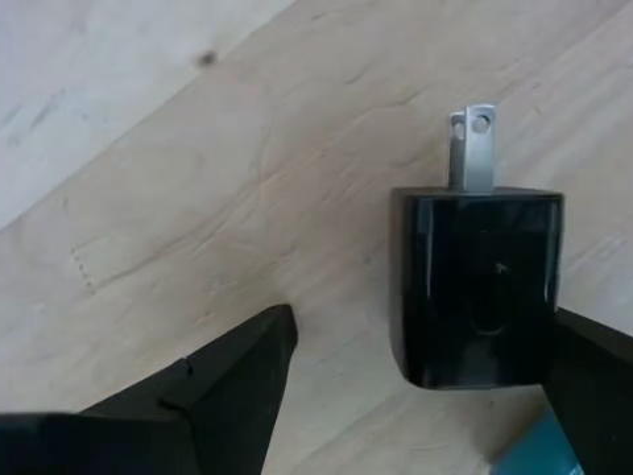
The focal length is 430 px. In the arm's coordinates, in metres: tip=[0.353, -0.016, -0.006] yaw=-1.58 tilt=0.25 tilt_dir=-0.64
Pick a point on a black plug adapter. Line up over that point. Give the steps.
Black plug adapter: at (478, 285)
Going straight down, the gripper lands at: (407, 316)
Error right in the image ≈ 0.008 m
Error up in the image ≈ 0.015 m
Image right, in the arm's axes = (cos(yaw), sin(yaw)) = (cos(-1.58), sin(-1.58)) = (-0.009, -1.000)
Image up, in the arm's axes = (-sin(yaw), cos(yaw)) = (1.000, -0.009)
Move = error right × image right + error up × image up = 0.008 × (-0.009, -1.000) + 0.015 × (1.000, -0.009) = (0.015, -0.008) m
New position = tip + move = (0.353, -0.016) + (0.015, -0.008) = (0.368, -0.024) m
Distance to move = √(0.015² + (-0.008)²) = 0.017 m
Lined up before the move (within 0.02 m)? 0.017 < 0.02, so yes
